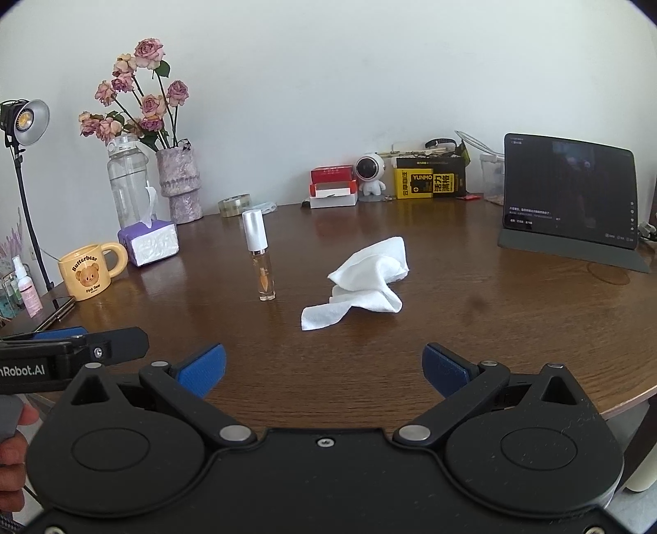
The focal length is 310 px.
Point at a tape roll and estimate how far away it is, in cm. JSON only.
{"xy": [231, 206], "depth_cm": 82.2}
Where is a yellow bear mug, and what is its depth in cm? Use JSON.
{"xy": [83, 268], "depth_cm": 39.9}
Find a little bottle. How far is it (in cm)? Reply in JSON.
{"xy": [254, 226], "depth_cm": 31.4}
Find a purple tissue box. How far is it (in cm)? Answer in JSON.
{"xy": [147, 245], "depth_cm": 51.1}
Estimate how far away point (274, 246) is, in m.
0.537
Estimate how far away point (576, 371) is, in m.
0.173
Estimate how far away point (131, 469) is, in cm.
3.6
